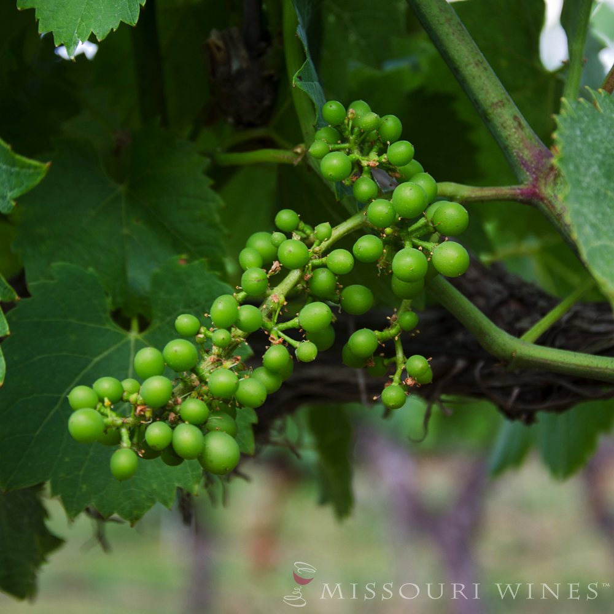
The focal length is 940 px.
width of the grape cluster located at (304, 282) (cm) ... 4.8
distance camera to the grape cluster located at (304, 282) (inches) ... 8.5
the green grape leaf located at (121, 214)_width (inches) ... 2.5
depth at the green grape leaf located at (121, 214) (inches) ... 11.8
